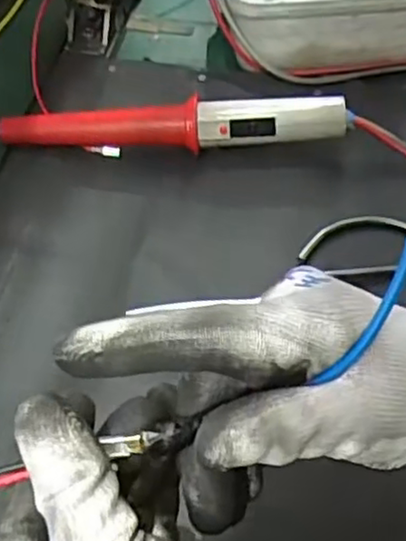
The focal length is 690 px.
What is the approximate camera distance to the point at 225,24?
0.536m

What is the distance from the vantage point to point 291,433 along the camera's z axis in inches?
9.20

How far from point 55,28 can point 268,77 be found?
195mm

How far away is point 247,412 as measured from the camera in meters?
0.236

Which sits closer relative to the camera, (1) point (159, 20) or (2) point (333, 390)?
(2) point (333, 390)

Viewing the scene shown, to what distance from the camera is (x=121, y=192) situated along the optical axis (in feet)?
1.630

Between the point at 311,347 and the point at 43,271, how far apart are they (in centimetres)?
26.8

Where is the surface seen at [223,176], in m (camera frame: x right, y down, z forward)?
(0.015, -0.068, 0.502)

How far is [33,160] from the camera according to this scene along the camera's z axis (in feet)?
1.678

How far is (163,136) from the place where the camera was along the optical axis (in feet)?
1.655

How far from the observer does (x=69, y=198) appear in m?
0.493

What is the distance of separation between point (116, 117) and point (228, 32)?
0.117 meters

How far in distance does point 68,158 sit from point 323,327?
33.2cm

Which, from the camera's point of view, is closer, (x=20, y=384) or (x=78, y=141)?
(x=20, y=384)

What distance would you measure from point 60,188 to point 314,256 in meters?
0.189

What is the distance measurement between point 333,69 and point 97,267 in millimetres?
259

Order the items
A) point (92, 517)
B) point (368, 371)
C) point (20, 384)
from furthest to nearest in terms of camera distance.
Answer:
1. point (20, 384)
2. point (368, 371)
3. point (92, 517)

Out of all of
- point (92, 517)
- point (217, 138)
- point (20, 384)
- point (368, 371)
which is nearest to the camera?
point (92, 517)

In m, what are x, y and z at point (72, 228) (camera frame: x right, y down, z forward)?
(-0.091, -0.029, 0.476)

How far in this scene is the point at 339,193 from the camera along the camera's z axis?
49.0 cm

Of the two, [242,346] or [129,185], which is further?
[129,185]

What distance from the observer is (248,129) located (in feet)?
1.606

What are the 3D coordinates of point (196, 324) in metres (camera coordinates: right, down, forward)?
(-0.002, 0.018, 0.228)
